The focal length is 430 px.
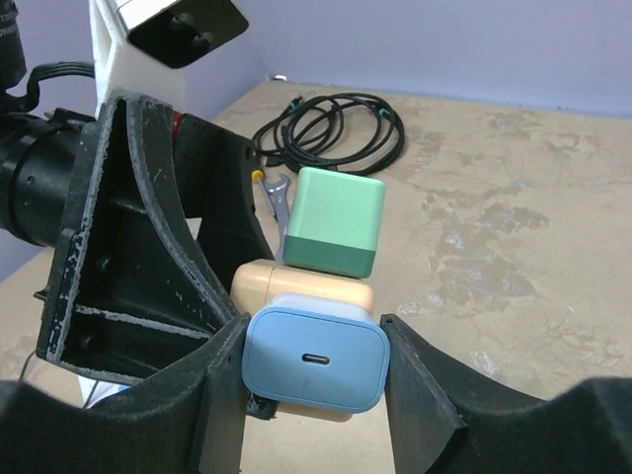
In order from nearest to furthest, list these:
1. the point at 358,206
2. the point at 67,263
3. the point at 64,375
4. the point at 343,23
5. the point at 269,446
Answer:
the point at 67,263, the point at 358,206, the point at 269,446, the point at 64,375, the point at 343,23

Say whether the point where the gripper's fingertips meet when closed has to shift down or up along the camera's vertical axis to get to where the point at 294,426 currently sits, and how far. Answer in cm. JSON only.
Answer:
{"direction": "down", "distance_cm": 12.1}

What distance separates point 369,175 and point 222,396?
0.462 meters

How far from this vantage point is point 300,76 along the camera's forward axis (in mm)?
821

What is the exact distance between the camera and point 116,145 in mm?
142

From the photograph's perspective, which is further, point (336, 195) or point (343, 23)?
point (343, 23)

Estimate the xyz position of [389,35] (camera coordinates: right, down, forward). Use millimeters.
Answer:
(109, -300, 638)

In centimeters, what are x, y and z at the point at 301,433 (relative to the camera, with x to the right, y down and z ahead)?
(-1.1, 15.3, 33.1)

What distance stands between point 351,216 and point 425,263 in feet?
0.794

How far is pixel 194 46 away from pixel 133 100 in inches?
2.43

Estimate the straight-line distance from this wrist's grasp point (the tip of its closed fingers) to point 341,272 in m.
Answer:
0.043

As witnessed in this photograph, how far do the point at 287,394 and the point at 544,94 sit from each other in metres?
0.570

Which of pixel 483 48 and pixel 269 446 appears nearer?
pixel 269 446

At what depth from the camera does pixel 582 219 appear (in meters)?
0.393

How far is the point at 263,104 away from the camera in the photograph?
77.2 cm

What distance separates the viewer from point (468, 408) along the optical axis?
0.210ft

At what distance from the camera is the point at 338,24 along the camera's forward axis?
68.4 centimetres

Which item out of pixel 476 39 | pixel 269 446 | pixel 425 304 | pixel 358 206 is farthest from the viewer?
pixel 476 39

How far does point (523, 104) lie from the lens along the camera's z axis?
0.574 m

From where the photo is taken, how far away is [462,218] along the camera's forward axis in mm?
437

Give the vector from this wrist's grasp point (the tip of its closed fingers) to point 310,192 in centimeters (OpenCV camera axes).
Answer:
(-0.3, -4.8, 4.3)

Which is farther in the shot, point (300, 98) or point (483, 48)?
point (300, 98)

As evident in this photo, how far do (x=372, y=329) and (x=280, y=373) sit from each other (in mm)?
29

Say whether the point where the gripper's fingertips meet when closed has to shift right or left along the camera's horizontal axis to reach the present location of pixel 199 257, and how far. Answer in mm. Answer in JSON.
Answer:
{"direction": "left", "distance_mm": 43}

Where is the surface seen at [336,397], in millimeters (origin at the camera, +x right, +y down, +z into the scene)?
(6, 46, 122)

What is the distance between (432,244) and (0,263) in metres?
0.617

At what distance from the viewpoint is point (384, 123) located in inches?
23.73
